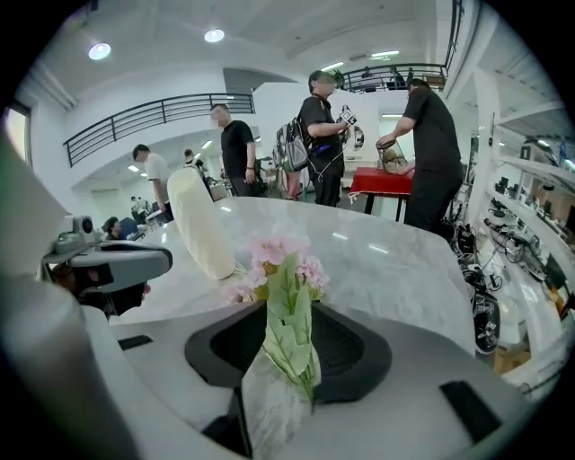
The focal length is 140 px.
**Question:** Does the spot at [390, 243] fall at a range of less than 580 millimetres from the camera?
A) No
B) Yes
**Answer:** B

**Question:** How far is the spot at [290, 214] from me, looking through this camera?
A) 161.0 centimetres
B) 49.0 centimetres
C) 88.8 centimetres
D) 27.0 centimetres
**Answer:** B

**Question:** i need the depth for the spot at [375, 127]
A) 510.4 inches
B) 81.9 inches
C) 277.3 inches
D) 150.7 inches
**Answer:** B

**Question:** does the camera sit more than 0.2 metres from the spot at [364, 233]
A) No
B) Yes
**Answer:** B

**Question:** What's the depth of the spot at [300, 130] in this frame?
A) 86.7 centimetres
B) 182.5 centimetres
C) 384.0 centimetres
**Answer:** A

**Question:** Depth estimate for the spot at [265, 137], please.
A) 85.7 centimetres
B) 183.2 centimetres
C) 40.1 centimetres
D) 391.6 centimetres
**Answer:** D

